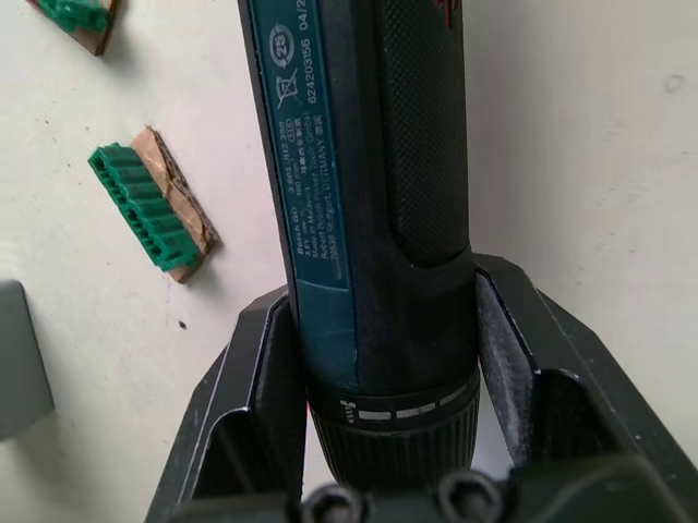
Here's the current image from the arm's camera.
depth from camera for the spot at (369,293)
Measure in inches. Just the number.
2.8
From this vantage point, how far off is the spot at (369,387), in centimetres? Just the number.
7.6
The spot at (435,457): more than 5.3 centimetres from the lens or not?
yes
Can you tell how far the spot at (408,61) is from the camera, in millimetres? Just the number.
62
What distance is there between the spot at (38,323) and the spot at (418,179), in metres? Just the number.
0.198
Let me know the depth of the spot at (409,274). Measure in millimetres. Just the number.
70
